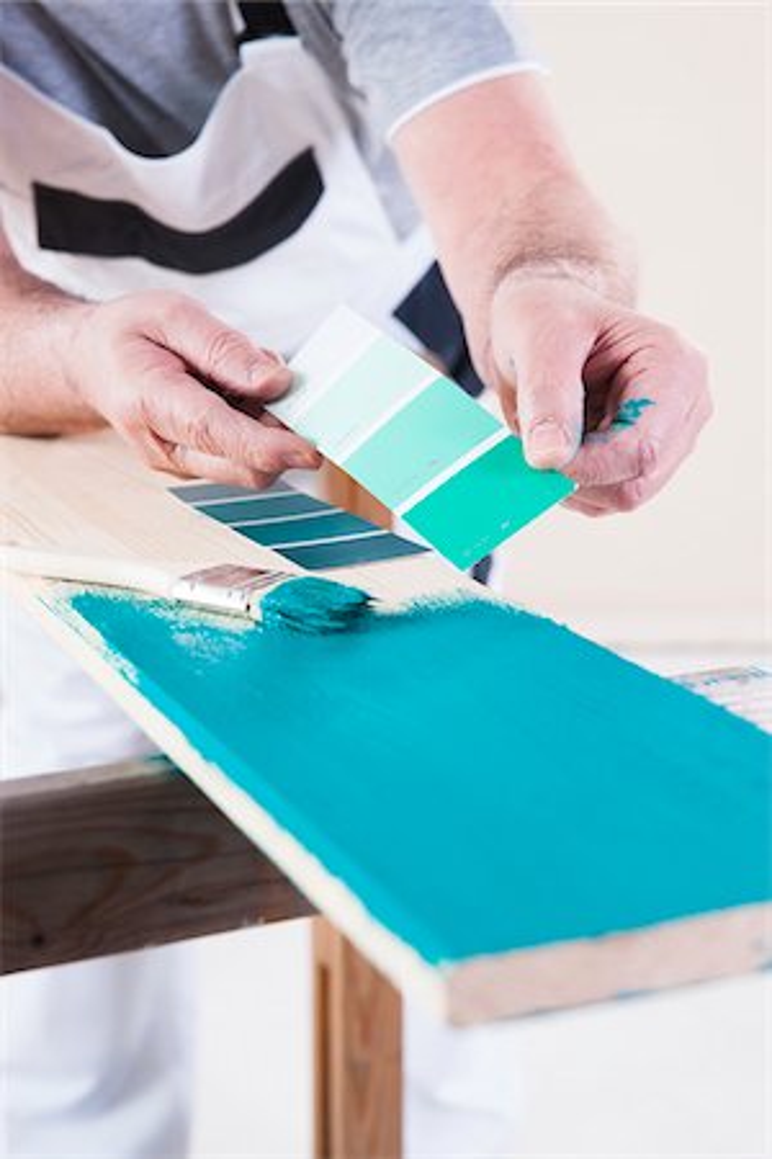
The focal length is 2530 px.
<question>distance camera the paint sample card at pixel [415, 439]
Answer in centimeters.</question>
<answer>116.1 cm</answer>
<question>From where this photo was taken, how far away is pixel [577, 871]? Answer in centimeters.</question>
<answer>85.3 cm</answer>
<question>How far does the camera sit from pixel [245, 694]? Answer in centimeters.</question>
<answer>98.6 cm</answer>
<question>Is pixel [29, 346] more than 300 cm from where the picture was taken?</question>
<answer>No</answer>
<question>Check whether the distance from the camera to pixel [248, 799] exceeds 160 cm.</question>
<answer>No</answer>
